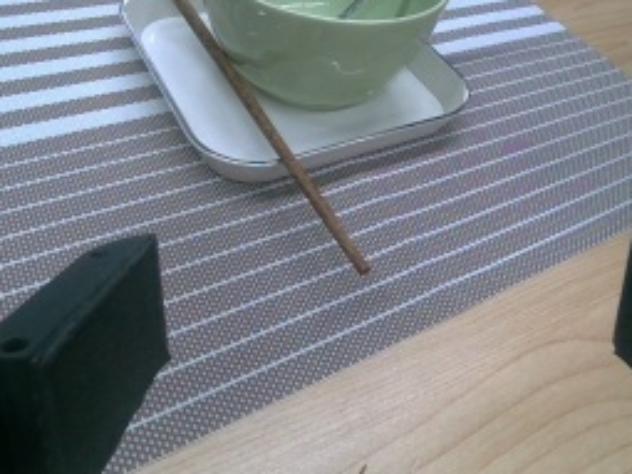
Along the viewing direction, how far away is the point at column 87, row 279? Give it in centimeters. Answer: 6.9 centimeters.
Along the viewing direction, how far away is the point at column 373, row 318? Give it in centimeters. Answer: 20.7 centimeters.
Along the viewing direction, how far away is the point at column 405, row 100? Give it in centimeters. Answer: 29.0 centimeters.
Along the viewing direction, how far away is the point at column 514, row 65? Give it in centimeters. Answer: 33.6 centimeters.
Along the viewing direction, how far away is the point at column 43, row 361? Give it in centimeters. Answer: 5.5 centimeters.
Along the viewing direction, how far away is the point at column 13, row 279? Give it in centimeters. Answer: 19.5 centimeters.
